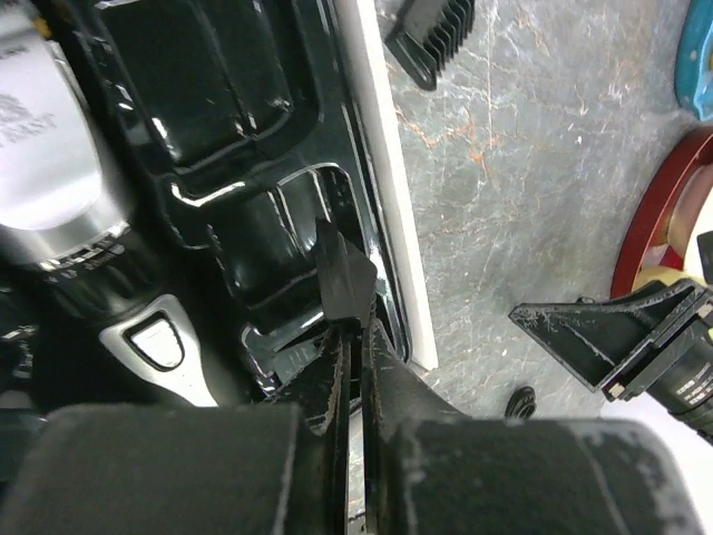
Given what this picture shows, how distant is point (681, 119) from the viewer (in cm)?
49.3

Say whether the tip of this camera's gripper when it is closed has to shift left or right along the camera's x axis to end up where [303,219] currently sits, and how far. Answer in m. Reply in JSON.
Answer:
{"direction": "left", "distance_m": 0.021}

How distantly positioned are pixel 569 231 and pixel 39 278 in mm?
416

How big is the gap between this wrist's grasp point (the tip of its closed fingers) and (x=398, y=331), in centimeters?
6.2

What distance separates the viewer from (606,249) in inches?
19.51

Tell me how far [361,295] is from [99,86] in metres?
0.091

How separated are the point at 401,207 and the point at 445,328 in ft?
0.614

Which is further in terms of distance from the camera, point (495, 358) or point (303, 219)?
point (495, 358)

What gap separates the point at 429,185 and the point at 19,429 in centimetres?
22.2

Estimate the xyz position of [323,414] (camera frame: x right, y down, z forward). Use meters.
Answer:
(-0.006, 0.023, 0.070)

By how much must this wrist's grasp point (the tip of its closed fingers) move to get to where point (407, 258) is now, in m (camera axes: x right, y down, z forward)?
(0.020, -0.023, 0.036)

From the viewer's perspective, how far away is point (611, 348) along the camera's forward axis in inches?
12.27

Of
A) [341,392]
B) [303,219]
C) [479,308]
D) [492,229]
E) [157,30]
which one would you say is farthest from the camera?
[479,308]

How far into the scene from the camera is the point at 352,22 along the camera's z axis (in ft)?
0.429

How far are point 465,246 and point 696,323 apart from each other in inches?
6.46

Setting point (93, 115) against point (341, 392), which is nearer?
point (341, 392)

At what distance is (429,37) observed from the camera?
0.693 ft

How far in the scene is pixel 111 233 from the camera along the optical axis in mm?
118

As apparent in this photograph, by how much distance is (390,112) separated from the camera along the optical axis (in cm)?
15.0

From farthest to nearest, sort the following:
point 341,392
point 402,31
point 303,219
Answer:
point 402,31
point 303,219
point 341,392

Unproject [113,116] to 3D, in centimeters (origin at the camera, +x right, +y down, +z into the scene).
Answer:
(-6.7, -4.1, 11.7)

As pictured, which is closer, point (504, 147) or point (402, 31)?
point (402, 31)

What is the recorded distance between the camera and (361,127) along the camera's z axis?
14.8cm

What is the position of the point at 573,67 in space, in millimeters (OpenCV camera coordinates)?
(155, -149, 318)

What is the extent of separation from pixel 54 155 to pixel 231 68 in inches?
2.13

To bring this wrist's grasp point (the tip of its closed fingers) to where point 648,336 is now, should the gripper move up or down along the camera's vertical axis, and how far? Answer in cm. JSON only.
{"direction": "down", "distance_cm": 2.7}

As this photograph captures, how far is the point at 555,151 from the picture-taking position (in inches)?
13.59
